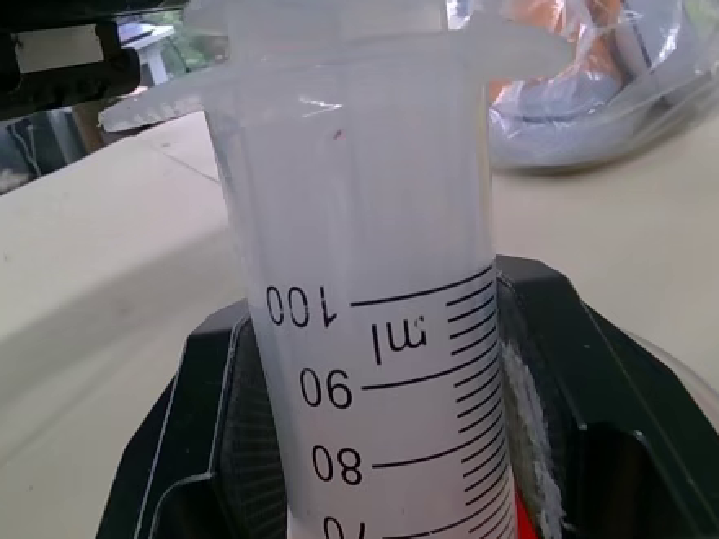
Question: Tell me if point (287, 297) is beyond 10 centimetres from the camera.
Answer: no

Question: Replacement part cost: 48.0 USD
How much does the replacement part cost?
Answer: The replacement part costs 48.0 USD.

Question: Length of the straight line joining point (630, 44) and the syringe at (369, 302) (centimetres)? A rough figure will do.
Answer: My estimate is 36 centimetres.

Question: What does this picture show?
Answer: A large translucent plastic syringe with upside-down black markings is held between dark gripper fingers above a pale surface, with a clear plastic bag behind it.

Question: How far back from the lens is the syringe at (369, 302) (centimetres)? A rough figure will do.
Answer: About 7 centimetres.

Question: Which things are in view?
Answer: A syringe, dark gripper fingers, a pale surface and a clear plastic bag with orange and grey contents are in view.

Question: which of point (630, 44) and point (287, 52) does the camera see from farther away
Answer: Point (630, 44) is the more distant one.

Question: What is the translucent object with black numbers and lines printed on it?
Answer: It is a plastic syringe.

